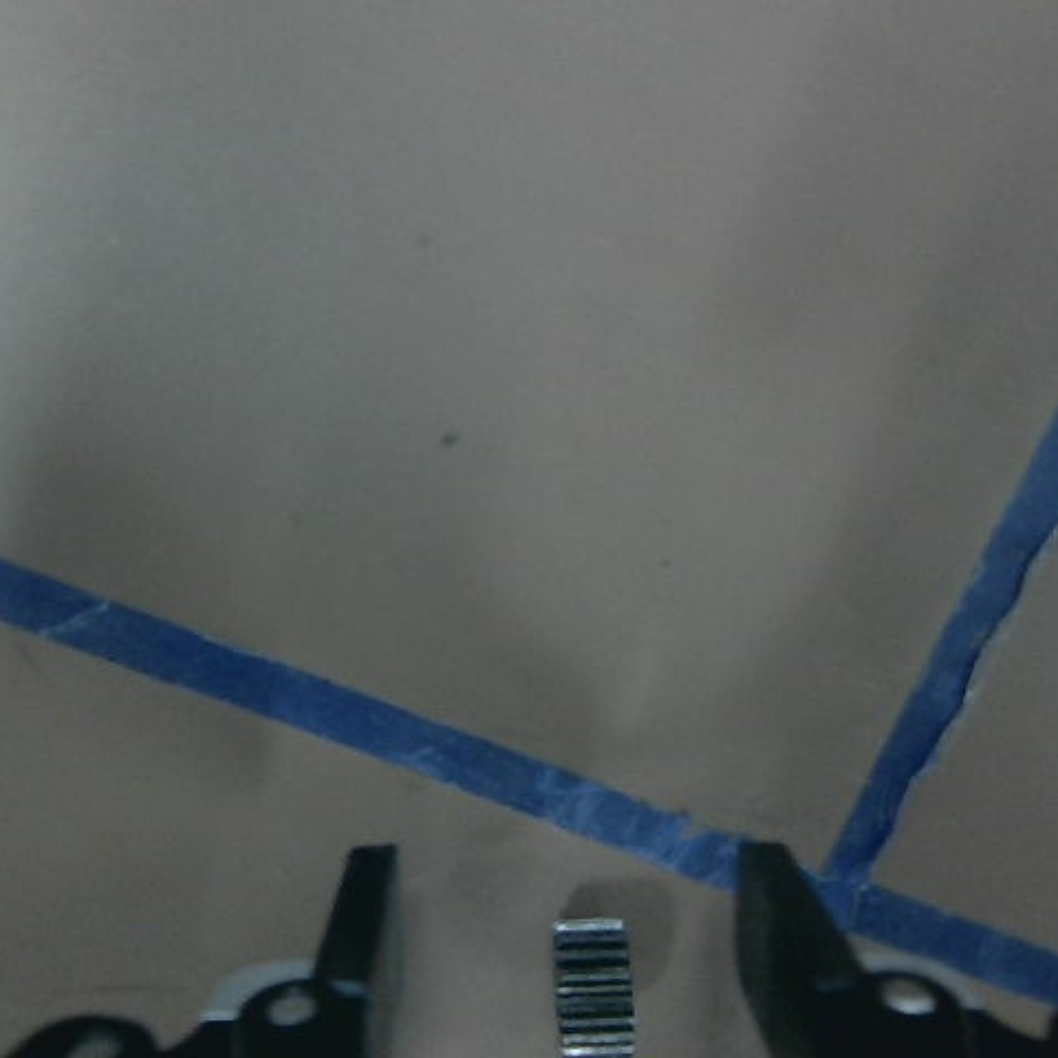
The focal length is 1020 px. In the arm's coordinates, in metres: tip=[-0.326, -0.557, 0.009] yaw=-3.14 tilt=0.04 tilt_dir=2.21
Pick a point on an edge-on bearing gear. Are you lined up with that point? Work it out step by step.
Edge-on bearing gear: pixel (591, 988)
Where the gripper would land: (555, 846)
Gap right in the image ~ 0.006 m
Gap up in the image ~ -0.026 m
Image right, in the arm's axes = (cos(yaw), sin(yaw)) = (cos(-3.14), sin(-3.14)) = (-1.000, -0.002)
Image up, in the arm's axes = (-sin(yaw), cos(yaw)) = (0.002, -1.000)
Move = gap right * image right + gap up * image up = 0.006 * (-1.000, -0.002) + (-0.026) * (0.002, -1.000) = (-0.006, 0.026) m
Goal = tip + move = (-0.326, -0.557) + (-0.006, 0.026) = (-0.332, -0.531) m
Distance to move = sqrt((-0.006)**2 + 0.026**2) = 0.027 m
Lined up (within 0.02 m)? 0.027 >= 0.02, so no
